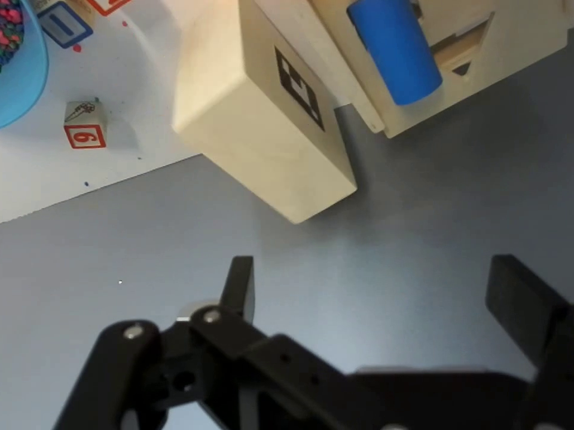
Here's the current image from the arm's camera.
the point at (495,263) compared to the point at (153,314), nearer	The point at (495,263).
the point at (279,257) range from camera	40 centimeters.
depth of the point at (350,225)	40 centimeters.
